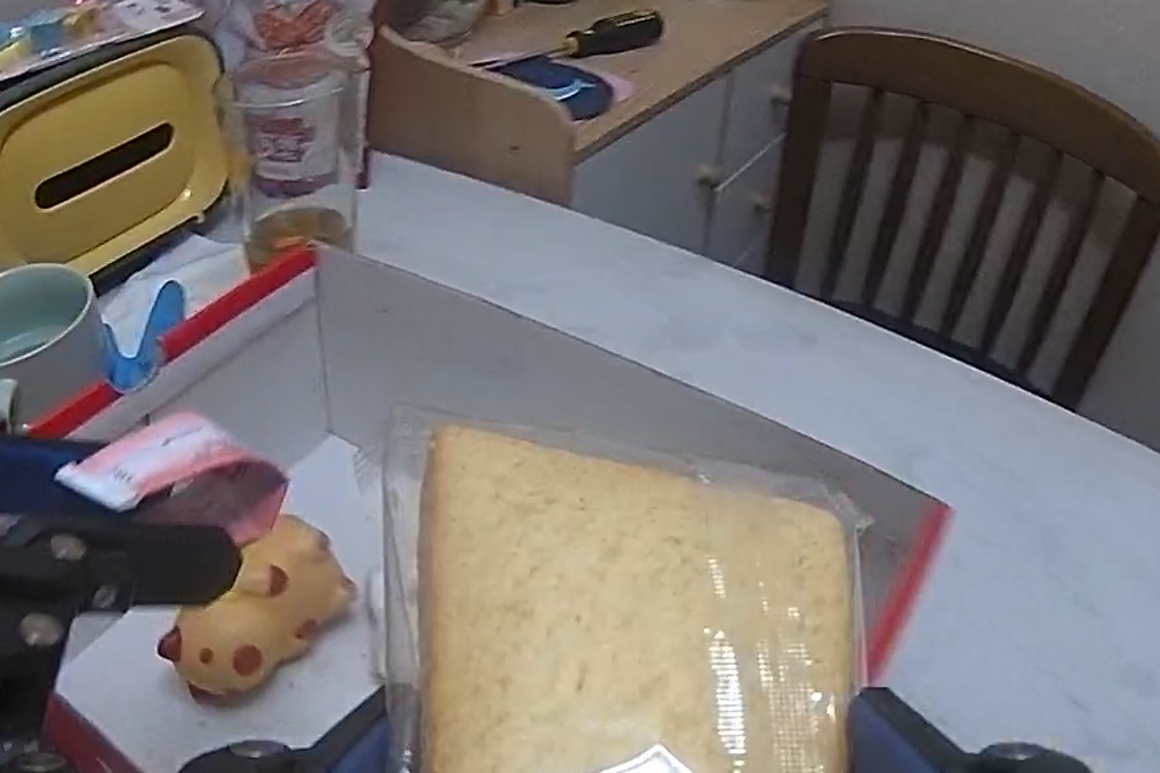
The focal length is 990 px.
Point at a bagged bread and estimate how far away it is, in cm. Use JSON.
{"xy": [636, 648], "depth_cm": 14.0}
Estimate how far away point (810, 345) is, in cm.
55.7
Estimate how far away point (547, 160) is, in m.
0.65
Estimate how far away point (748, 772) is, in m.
0.13
